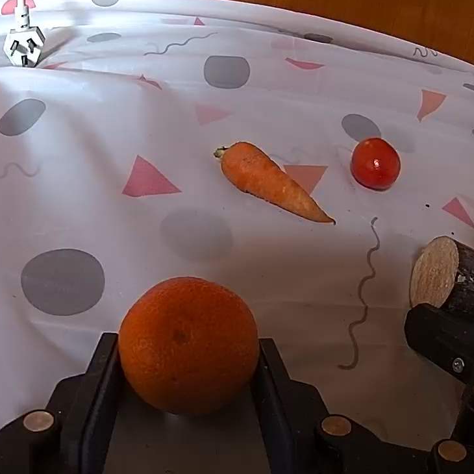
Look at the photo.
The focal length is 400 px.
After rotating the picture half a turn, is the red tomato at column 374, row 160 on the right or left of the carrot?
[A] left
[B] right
[A] left
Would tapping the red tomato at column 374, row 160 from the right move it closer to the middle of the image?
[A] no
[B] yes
[B] yes
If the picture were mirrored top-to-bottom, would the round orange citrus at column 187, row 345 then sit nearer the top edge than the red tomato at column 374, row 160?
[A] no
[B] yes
[B] yes
